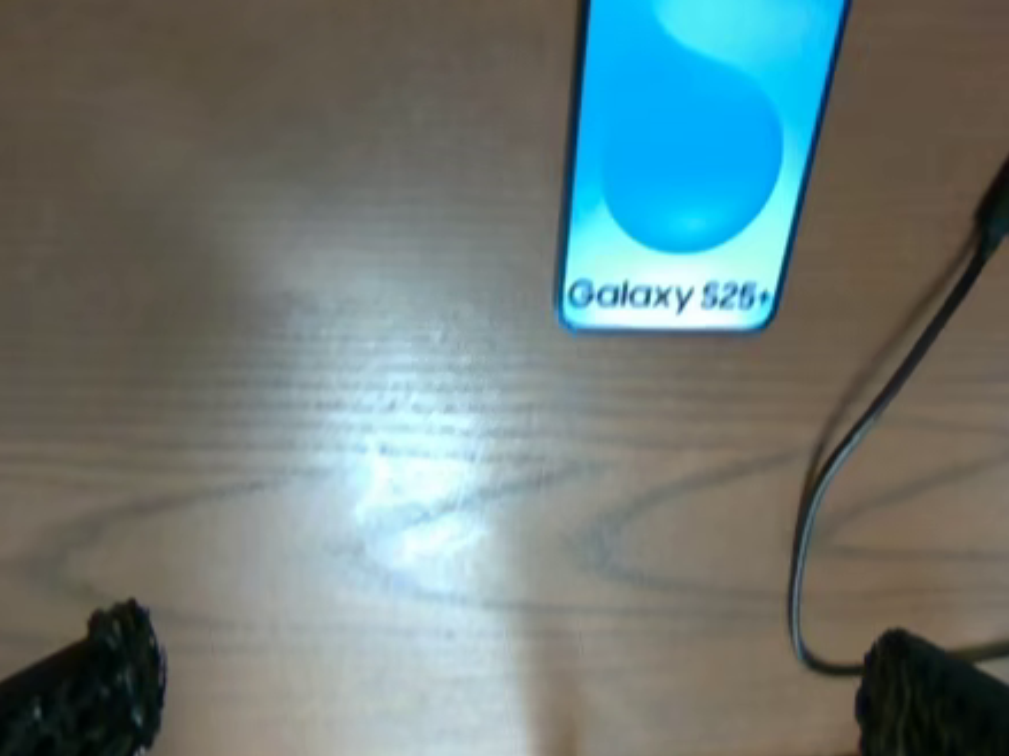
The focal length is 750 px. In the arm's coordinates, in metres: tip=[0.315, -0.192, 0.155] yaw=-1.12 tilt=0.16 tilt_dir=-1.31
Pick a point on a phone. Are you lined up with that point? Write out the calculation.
Phone: pixel (704, 70)
Going straight down, the gripper lands at: (425, 280)
Gap right in the image ≈ 0.080 m
Gap up in the image ≈ 0.062 m
Image right, in the arm's axes = (cos(yaw), sin(yaw)) = (cos(-1.12), sin(-1.12)) = (0.436, -0.900)
Image up, in the arm's axes = (-sin(yaw), cos(yaw)) = (0.900, 0.436)
Move = gap right · image right + gap up · image up = 0.080 · (0.436, -0.900) + 0.062 · (0.900, 0.436) = (0.091, -0.045) m
New position = tip + move = (0.315, -0.192) + (0.091, -0.045) = (0.406, -0.237) m
Distance to move = √(0.091² + (-0.045)²) = 0.102 m
Lined up (within 0.02 m)? 0.102 ≥ 0.02, so no
